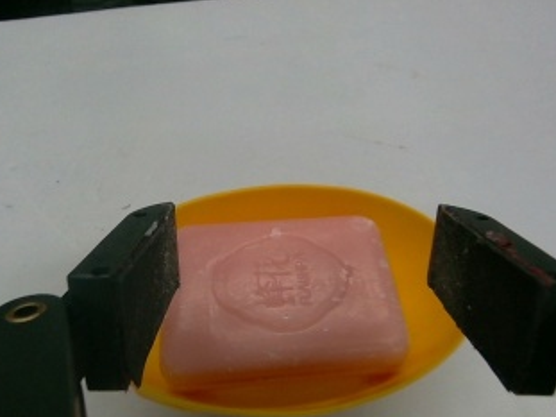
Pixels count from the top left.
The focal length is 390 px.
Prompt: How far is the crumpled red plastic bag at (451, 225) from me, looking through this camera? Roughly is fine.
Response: I don't see a crumpled red plastic bag.

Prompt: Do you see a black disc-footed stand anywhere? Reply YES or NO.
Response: NO

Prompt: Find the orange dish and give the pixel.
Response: (415, 228)

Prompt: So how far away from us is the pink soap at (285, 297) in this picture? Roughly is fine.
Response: ~5 inches

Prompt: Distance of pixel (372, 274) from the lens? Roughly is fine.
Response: ~5 inches

